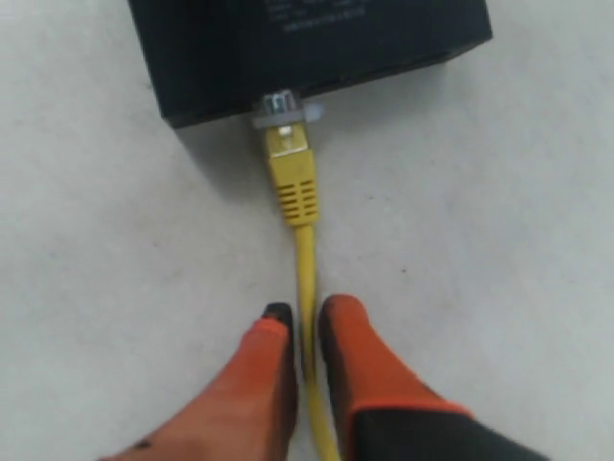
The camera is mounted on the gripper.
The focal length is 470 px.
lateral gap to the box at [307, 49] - left 0.1cm
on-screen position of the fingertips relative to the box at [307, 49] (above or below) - below
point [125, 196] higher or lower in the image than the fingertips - higher
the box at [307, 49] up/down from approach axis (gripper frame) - up 7.0cm
